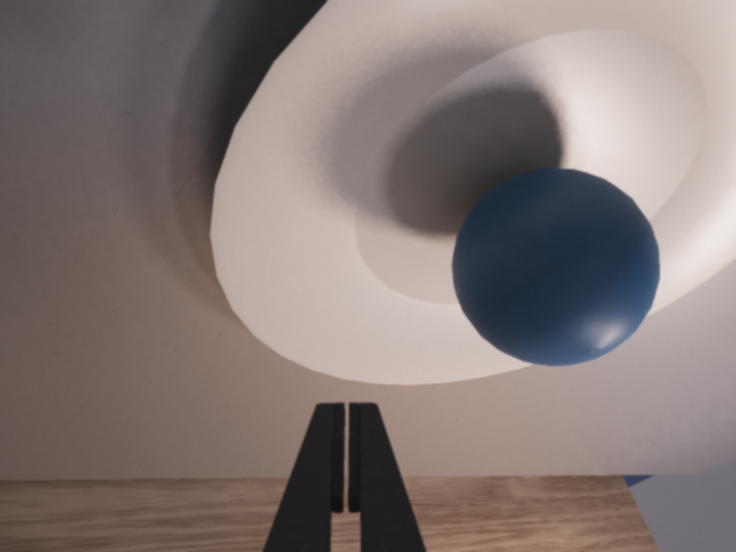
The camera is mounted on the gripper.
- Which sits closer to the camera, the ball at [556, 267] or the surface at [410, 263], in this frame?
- the ball at [556, 267]
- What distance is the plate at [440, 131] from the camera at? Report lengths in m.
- 0.178 m
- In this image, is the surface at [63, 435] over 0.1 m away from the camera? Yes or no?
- yes
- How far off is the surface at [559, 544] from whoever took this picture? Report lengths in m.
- 0.661 m
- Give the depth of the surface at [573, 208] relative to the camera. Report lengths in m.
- 0.163 m
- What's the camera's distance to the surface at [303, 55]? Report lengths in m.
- 0.133 m
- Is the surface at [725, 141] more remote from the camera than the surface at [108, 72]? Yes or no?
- yes
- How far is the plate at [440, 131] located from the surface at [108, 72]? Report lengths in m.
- 0.096 m
